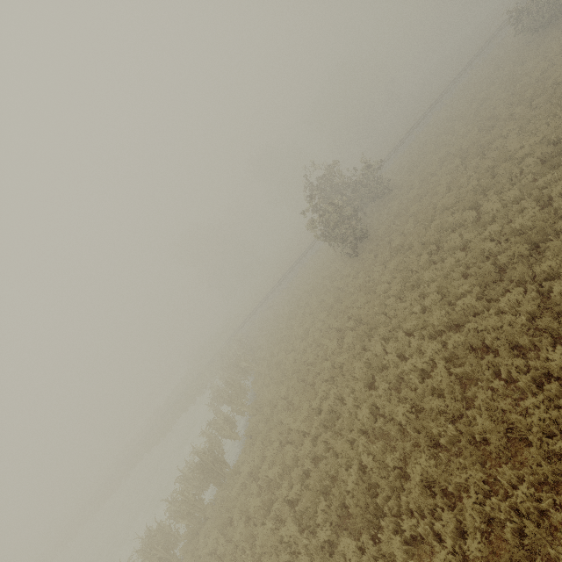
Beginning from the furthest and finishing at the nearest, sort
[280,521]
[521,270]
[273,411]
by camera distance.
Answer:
[273,411] > [280,521] > [521,270]

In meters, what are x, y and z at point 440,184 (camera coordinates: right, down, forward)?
(10.25, -6.19, 18.08)

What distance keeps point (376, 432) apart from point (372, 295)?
7239 millimetres

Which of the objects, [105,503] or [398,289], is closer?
[398,289]

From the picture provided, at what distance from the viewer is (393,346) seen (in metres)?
10.8

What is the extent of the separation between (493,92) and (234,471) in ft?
100

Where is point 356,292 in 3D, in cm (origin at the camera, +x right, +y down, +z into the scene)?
(457, 72, 1709)

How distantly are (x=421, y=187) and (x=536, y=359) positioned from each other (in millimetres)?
16201

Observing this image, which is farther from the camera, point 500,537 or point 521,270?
point 521,270

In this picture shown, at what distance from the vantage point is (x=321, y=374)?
13.8 metres

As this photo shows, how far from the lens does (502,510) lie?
5375mm

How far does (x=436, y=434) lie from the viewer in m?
7.33

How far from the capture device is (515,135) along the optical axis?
14.2 metres

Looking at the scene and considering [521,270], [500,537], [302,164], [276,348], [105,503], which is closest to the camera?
[500,537]

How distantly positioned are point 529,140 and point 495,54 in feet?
79.1

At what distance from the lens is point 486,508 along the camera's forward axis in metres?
5.53

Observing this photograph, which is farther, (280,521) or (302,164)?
(302,164)

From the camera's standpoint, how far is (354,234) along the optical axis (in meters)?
19.4

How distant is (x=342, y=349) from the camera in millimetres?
13953

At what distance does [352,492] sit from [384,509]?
48.6 inches

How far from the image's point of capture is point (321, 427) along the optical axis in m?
11.4
